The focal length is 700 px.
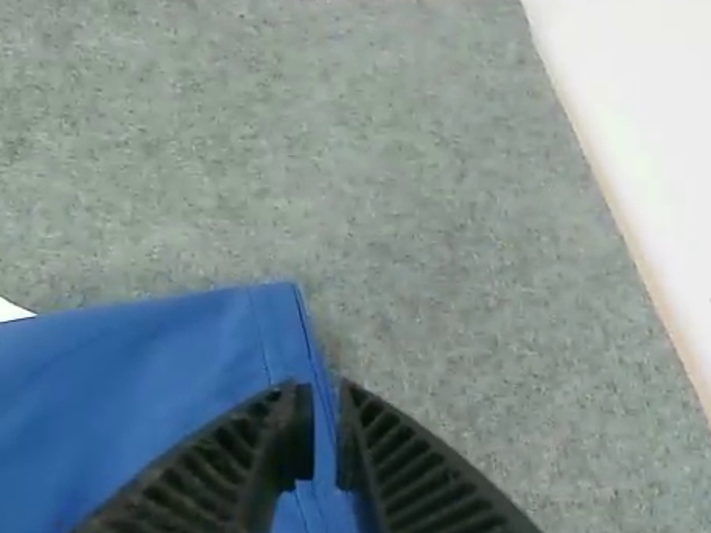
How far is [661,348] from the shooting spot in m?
0.400

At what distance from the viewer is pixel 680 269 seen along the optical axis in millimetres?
401

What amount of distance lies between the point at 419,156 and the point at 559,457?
17.9 centimetres

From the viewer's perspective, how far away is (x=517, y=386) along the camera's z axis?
0.363m

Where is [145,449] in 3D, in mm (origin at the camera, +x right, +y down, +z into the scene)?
(-80, 70, 267)

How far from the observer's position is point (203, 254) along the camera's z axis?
0.341m

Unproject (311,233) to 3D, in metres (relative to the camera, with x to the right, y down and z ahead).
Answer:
(-0.022, -0.017, 0.363)

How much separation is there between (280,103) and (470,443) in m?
0.206

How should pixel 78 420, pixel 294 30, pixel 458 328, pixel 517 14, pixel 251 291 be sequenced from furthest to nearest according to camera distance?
pixel 517 14
pixel 294 30
pixel 458 328
pixel 251 291
pixel 78 420

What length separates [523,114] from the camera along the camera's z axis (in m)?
0.440

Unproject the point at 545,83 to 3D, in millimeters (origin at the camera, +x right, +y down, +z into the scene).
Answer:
(121, -117, 457)

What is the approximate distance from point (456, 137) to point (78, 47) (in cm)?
21.0

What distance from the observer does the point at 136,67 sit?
0.371 m

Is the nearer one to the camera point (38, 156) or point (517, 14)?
point (38, 156)

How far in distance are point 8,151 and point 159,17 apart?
0.113 m

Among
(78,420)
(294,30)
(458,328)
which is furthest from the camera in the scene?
(294,30)

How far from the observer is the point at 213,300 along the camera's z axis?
29.8cm

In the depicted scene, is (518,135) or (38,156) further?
(518,135)

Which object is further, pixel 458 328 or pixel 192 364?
pixel 458 328

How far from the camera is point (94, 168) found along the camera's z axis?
34.2cm

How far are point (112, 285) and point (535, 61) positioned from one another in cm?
30.1

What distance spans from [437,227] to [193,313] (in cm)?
15.3

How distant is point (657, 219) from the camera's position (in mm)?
411
